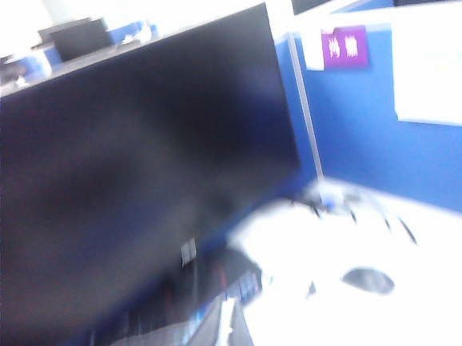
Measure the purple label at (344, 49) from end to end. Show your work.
Actual size ≈ 8.6 cm
Edge pixels: (343, 27), (346, 66)
Size in the image = √((346 − 343)² + (66 − 27)²) = 39 px
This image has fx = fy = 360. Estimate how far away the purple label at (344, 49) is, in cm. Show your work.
Depth = focal length × actual size ÷ size in the image = 360 × 8.6 ÷ 39 = 79.4 cm
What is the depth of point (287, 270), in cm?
72.5
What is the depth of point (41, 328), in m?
0.502
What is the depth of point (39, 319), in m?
0.498
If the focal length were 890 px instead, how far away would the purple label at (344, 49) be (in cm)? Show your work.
Depth = focal length × actual size ÷ size in the image = 890 × 8.6 ÷ 39 = 196.3 cm
